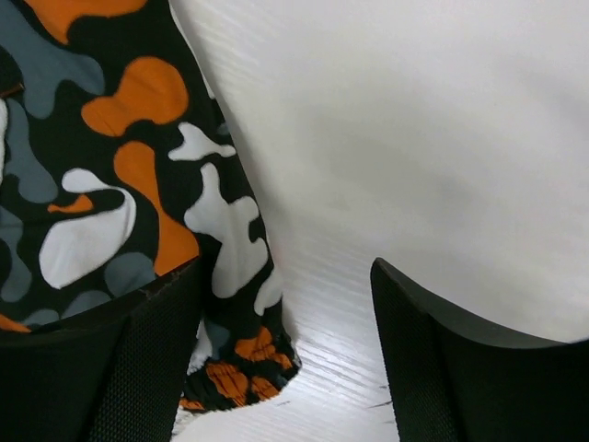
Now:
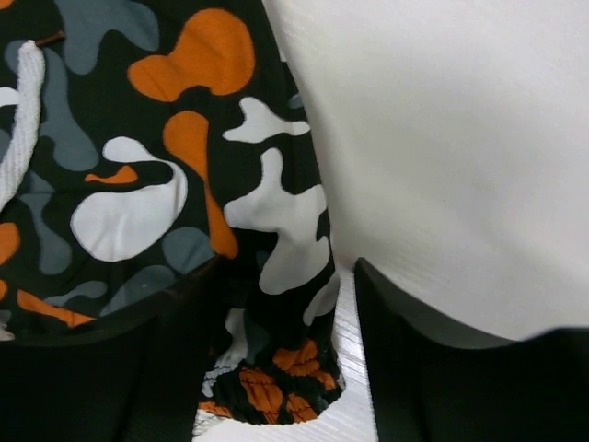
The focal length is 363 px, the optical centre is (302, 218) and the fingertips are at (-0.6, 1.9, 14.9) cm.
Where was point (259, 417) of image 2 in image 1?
[229, 403]
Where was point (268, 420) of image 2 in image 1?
[237, 403]
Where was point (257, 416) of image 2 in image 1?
[226, 403]
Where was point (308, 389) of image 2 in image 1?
[269, 371]
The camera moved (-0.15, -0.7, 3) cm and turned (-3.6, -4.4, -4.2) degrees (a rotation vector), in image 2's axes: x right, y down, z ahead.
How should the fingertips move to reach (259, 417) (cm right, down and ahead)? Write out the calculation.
In image 1: (229, 403)
Lens distortion: small
Corrected for the turn = (229, 403) rotated by (3.6, 4.4, 4.2) degrees = (247, 368)
Disparity in y = 368 - 417 = -49 px
Pixels from centre = 368 - 218 = 150 px
Depth = (focal length * move down - pixels from centre * move ahead) / disparity = (363 * (-0.7) - 150 * 3) / (-49) = (-254.1 - 450) / (-49) = -704.1 / (-49) = 14.4 cm
Right of the camera = (x - centre x) * depth / focal length = (259 - 302) * 14.4 / 363 = -1.7 cm
Down from the camera = (y - centre y) * depth / focal length = (417 - 218) * 14.4 / 363 = 7.9 cm
Offset = (right, down, depth) - fingertips = (-1.7, 7.9, 14.4) - (-0.6, 1.9, 14.9) = (-1.1, 6.0, -0.5) cm
Would closing now pinch that exact spot? no
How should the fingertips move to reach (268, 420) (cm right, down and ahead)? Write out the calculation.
In image 1: (237, 403)
Lens distortion: small
Corrected for the turn = (237, 403) rotated by (3.6, 4.4, 4.2) degrees = (255, 369)
Disparity in y = 369 - 420 = -51 px
Pixels from centre = 369 - 218 = 151 px
Depth = (focal length * move down - pixels from centre * move ahead) / disparity = (363 * (-0.7) - 151 * 3) / (-51) = (-254.1 - 453) / (-51) = -707.1 / (-51) = 13.9 cm
Right of the camera = (x - centre x) * depth / focal length = (268 - 302) * 13.9 / 363 = -1.3 cm
Down from the camera = (y - centre y) * depth / focal length = (420 - 218) * 13.9 / 363 = 7.7 cm
Offset = (right, down, depth) - fingertips = (-1.3, 7.7, 13.9) - (-0.6, 1.9, 14.9) = (-0.7, 5.8, -1.0) cm
Would closing now pinch that exact spot? no
